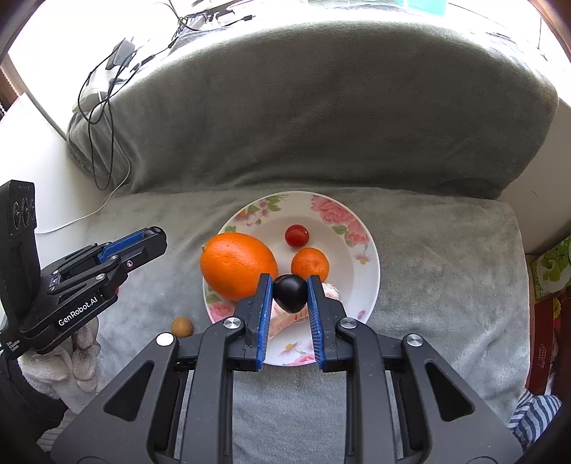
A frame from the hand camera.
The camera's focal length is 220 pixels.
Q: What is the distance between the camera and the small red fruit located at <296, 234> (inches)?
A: 8.9in
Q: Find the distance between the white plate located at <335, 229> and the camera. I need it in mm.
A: 222mm
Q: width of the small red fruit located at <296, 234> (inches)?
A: 1.0in
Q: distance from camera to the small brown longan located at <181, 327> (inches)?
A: 8.1in
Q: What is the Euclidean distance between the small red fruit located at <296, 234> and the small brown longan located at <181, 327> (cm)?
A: 16.7cm
